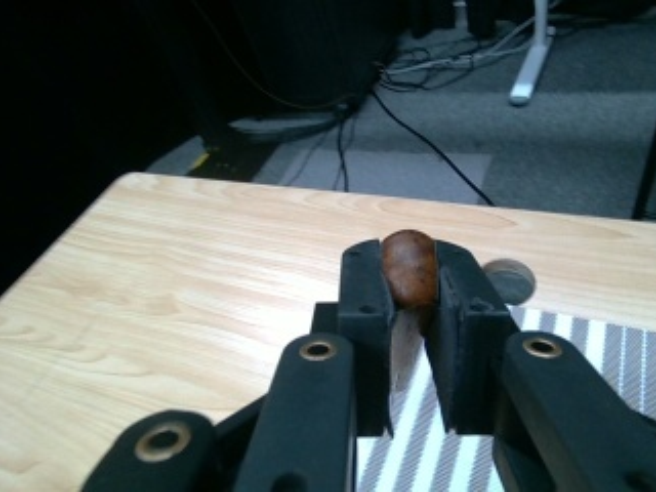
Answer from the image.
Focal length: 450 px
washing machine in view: no
